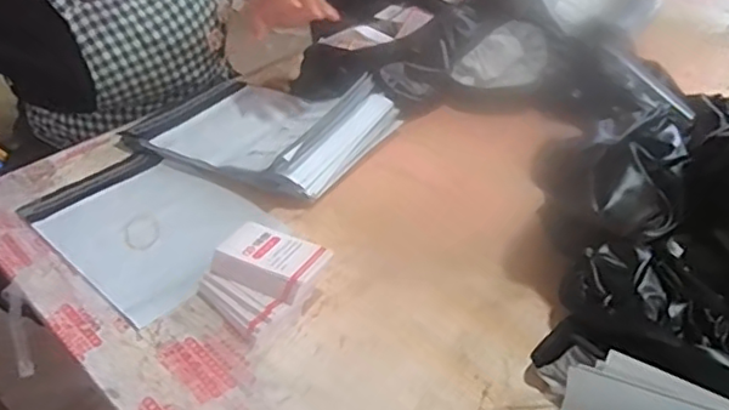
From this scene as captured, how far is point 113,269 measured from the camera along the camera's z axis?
2.457ft

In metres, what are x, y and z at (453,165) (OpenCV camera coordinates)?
(0.112, -0.050, 0.876)

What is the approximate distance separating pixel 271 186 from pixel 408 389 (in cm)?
33.3

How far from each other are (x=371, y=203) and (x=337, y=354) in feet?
0.76

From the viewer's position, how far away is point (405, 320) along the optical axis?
0.65m

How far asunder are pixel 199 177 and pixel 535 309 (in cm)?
45.3

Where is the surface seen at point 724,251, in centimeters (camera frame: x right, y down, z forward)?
(29.8, 3.9, 57.8)

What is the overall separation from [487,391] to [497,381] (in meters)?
0.01

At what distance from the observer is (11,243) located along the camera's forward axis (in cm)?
80.3

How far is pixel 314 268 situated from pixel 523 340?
7.98 inches

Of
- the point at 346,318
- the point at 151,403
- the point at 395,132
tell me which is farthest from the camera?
the point at 395,132

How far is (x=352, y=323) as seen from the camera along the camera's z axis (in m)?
0.66

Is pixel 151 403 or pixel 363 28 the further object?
pixel 363 28

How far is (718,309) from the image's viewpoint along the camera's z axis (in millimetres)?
548

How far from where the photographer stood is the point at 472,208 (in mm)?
791

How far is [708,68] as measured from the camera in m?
1.10

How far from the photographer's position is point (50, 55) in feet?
3.58

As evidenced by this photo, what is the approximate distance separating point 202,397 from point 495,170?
0.44 meters

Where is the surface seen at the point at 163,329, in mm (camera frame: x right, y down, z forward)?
(-195, 121, 676)

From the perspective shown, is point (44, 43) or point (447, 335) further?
point (44, 43)

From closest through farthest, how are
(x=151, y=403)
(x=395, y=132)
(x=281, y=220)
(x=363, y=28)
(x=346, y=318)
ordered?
(x=151, y=403) → (x=346, y=318) → (x=281, y=220) → (x=395, y=132) → (x=363, y=28)

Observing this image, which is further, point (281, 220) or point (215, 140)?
point (215, 140)

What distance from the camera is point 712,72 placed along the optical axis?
3.597 feet
